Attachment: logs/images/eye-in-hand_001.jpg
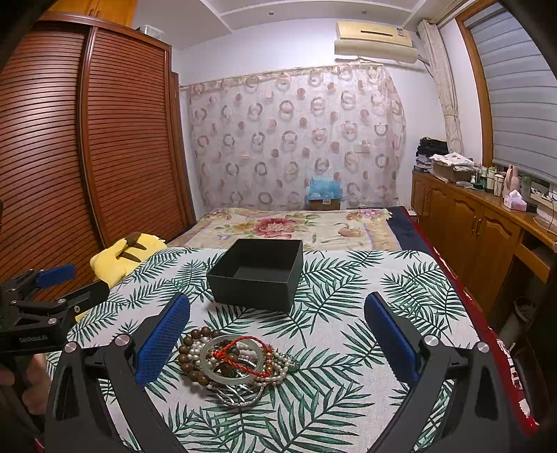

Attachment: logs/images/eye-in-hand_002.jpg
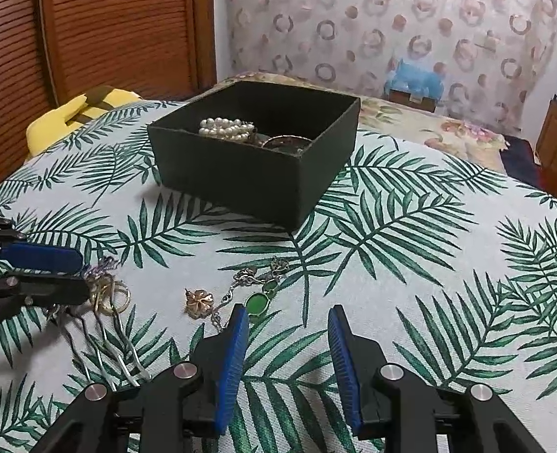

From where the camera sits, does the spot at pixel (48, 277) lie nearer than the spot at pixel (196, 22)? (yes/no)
yes
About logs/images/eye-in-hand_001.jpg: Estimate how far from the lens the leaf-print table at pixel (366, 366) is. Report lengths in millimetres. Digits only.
200
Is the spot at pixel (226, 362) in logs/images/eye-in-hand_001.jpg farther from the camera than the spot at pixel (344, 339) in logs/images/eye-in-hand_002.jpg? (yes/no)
yes
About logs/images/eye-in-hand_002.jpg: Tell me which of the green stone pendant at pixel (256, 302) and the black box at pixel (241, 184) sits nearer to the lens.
green stone pendant
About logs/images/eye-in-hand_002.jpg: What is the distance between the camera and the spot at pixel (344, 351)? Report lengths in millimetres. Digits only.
88
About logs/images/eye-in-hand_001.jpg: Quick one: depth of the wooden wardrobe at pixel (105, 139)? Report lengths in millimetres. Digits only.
703
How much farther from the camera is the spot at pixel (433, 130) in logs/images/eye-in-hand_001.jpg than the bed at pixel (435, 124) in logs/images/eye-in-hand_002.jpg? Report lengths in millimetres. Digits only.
521
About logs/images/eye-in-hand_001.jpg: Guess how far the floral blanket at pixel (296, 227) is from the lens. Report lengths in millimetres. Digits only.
1320
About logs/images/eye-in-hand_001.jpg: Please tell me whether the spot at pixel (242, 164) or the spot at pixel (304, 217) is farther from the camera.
spot at pixel (242, 164)
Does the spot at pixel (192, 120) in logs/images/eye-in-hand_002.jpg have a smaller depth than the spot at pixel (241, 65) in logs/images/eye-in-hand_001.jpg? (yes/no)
yes
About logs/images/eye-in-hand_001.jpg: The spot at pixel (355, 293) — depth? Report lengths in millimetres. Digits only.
319
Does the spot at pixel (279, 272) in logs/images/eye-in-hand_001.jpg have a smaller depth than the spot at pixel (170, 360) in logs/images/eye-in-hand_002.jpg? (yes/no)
no
